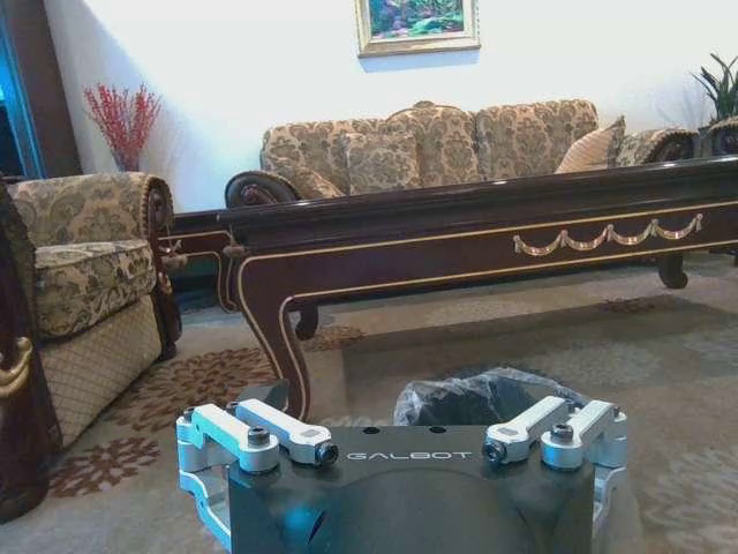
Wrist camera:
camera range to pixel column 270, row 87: 2.8m.
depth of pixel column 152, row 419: 1.2m.
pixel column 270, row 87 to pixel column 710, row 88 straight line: 2.9m.
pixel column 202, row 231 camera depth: 2.2m.
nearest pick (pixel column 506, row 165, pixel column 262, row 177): Pixel column 262, row 177.
